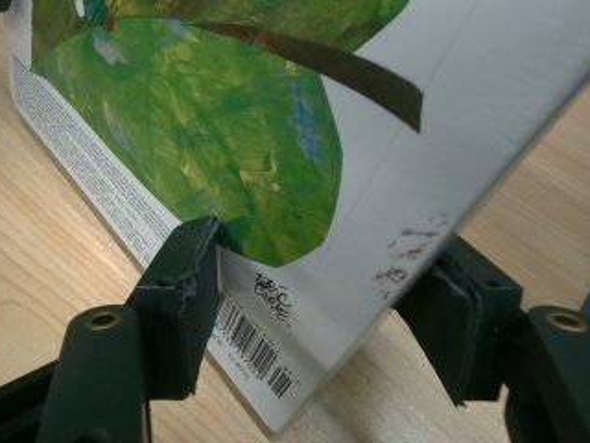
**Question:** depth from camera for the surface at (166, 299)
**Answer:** 0.06 meters

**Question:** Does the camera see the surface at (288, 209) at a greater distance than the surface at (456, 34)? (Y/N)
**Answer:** Y

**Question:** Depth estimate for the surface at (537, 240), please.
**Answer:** 0.16 meters

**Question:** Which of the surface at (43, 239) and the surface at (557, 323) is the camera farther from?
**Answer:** the surface at (43, 239)

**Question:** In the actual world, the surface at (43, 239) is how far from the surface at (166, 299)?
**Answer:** 0.11 meters

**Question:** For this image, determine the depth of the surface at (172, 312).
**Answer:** 0.07 meters

